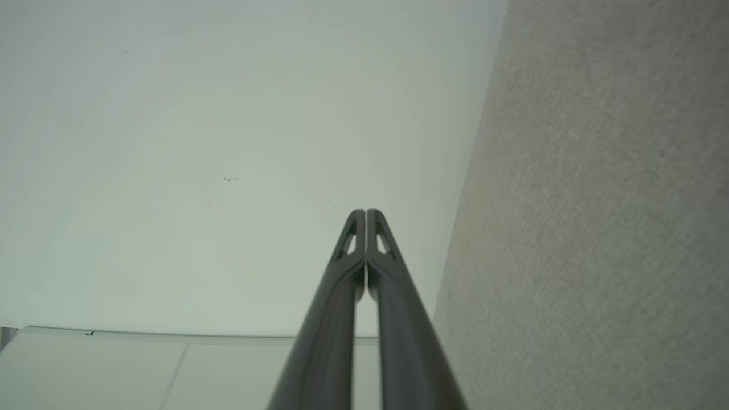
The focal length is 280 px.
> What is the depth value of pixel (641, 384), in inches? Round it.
5 inches
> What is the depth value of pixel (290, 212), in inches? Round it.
29 inches
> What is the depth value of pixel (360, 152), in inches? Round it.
25 inches
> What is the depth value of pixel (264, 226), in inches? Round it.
30 inches
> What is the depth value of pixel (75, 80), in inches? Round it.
22 inches
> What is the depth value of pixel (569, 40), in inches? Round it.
7 inches
